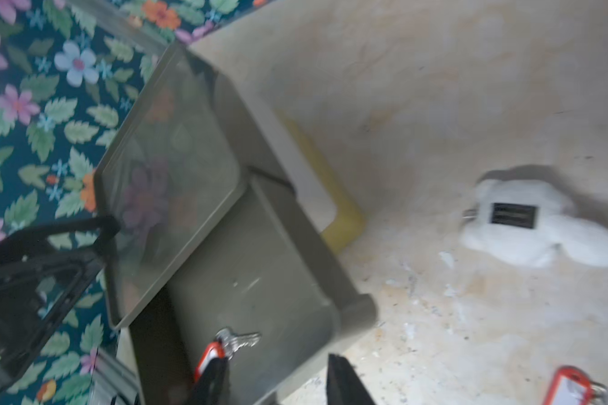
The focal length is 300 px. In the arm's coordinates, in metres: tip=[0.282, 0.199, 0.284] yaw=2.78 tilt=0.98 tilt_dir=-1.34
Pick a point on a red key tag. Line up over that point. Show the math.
Red key tag: at (570, 393)
Where the gripper would land: (454, 326)
Offset right in the image ≈ 0.074 m
Offset up in the image ≈ -0.043 m
Image right, in the arm's axes = (cos(yaw), sin(yaw)) = (cos(2.78), sin(2.78)) = (-0.935, 0.354)
Image up, in the arm's axes = (-sin(yaw), cos(yaw)) = (-0.354, -0.935)
Move = offset right × image right + offset up × image up = 0.074 × (-0.935, 0.354) + (-0.043) × (-0.354, -0.935) = (-0.054, 0.066) m
New position = tip + move = (0.282, 0.199) + (-0.054, 0.066) = (0.228, 0.265) m
Length of the move = √((-0.054)² + 0.066²) = 0.085 m
Lined up before the move (within 0.02 m)? 0.085 ≥ 0.02, so no
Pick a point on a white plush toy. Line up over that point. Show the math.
White plush toy: at (525, 223)
Where the gripper would land: (454, 326)
Offset right in the image ≈ 0.070 m
Offset up in the image ≈ 0.078 m
Image right, in the arm's axes = (cos(yaw), sin(yaw)) = (cos(2.78), sin(2.78)) = (-0.935, 0.354)
Image up, in the arm's axes = (-sin(yaw), cos(yaw)) = (-0.354, -0.935)
Move = offset right × image right + offset up × image up = 0.070 × (-0.935, 0.354) + 0.078 × (-0.354, -0.935) = (-0.093, -0.048) m
New position = tip + move = (0.282, 0.199) + (-0.093, -0.048) = (0.189, 0.151) m
Length of the move = √((-0.093)² + (-0.048)²) = 0.105 m
Lined up before the move (within 0.02 m)? 0.105 ≥ 0.02, so no
